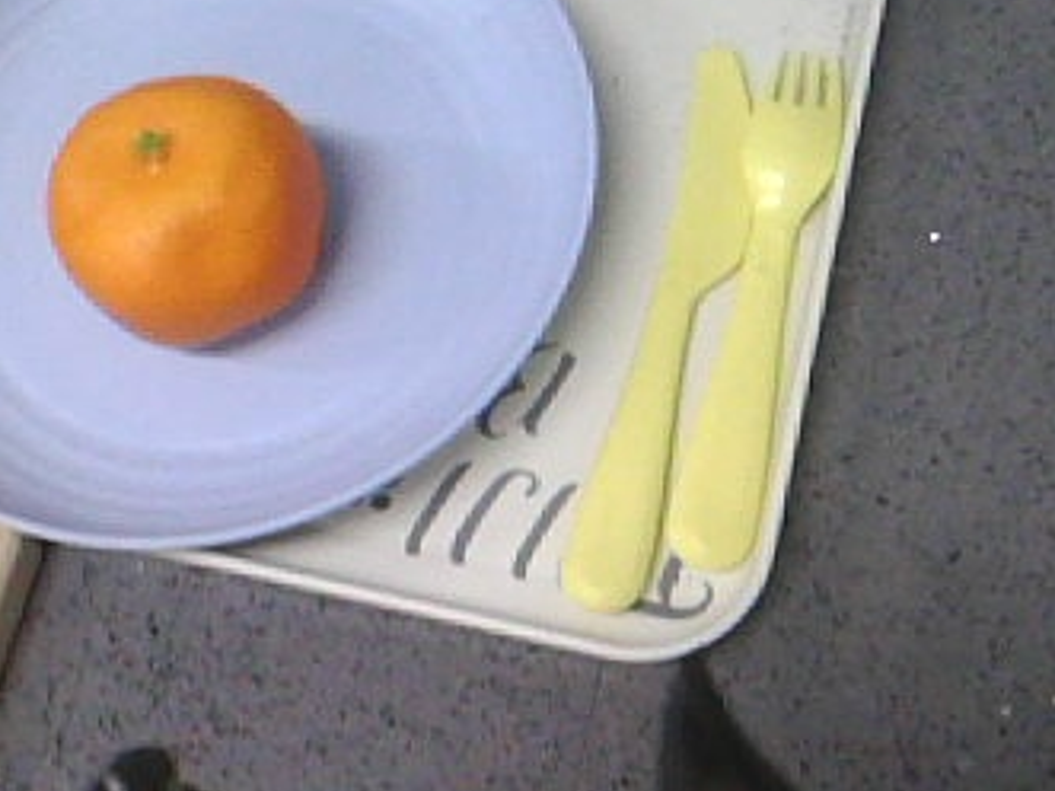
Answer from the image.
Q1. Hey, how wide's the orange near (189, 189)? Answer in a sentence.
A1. Measured across, the orange near (189, 189) comes to 7 cm.

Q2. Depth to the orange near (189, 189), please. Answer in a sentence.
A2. The estimated depth of the orange near (189, 189) from the camera is 40 cm.

